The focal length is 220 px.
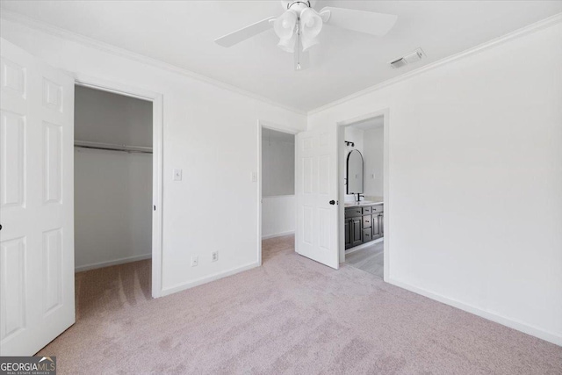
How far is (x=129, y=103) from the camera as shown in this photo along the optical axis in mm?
3135

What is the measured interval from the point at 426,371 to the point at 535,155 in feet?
5.71

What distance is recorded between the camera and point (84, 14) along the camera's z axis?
1551 millimetres

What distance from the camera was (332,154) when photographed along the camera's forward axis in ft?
9.71

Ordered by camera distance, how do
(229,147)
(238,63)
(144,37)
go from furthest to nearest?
(229,147) > (238,63) > (144,37)

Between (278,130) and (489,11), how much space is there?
2.33 metres

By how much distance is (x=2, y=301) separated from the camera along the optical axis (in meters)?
1.27

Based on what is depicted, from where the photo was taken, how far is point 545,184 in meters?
1.61

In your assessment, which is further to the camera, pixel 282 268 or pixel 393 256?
pixel 282 268

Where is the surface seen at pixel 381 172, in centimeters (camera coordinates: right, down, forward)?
(211, -31, 459)

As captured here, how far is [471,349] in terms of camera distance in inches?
59.8

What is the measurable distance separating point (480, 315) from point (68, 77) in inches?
153

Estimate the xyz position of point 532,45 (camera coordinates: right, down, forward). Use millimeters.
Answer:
(1912, -1081, 1659)

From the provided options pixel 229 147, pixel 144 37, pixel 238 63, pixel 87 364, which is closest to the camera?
pixel 87 364

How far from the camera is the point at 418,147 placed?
227cm

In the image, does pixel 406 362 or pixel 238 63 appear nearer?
pixel 406 362

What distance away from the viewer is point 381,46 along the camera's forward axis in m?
1.89

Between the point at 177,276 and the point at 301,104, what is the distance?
2.74 meters

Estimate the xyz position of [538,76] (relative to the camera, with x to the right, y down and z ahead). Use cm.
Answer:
(193, -83, 164)

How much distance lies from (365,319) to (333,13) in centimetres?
222

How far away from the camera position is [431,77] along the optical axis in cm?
217

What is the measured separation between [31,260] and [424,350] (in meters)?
2.69
